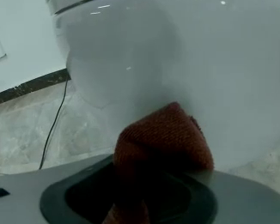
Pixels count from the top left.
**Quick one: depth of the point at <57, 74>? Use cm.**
I'd estimate 77.3 centimeters.

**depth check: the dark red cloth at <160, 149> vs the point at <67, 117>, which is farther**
The point at <67, 117> is the farther one.

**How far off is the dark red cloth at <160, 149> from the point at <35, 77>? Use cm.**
Somewhere around 103.0 centimeters.

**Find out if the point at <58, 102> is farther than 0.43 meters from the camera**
yes

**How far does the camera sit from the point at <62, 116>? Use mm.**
The camera is 587 millimeters from the point at <62, 116>.

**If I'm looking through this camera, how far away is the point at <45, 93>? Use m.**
Its depth is about 0.751 meters.

